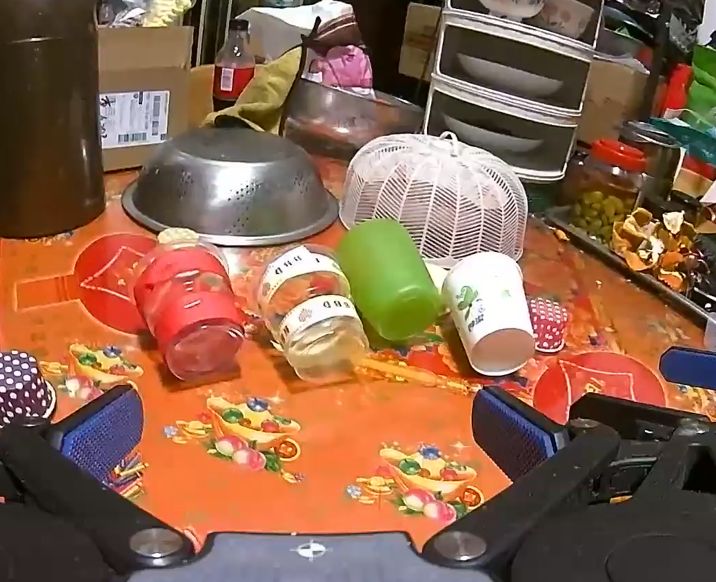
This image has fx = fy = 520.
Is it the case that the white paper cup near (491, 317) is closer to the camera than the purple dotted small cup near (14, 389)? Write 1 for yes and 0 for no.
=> 0
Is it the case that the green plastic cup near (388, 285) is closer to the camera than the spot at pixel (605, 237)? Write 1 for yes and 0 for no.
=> 1
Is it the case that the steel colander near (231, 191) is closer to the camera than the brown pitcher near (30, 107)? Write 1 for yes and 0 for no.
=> 0
